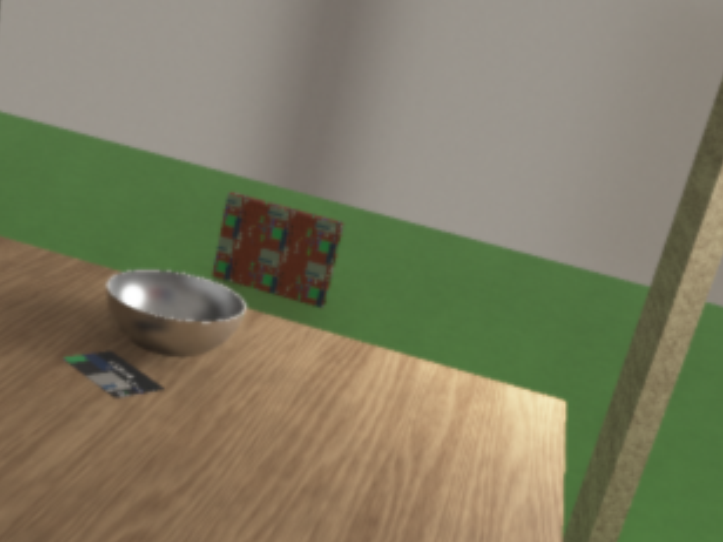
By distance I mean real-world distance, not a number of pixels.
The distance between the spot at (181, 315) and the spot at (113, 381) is 18 centimeters.
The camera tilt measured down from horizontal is 16°.
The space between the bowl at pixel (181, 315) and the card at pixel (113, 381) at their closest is 2 centimeters.
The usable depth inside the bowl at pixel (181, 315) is 4 centimeters.
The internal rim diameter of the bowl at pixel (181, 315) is 13 centimeters.
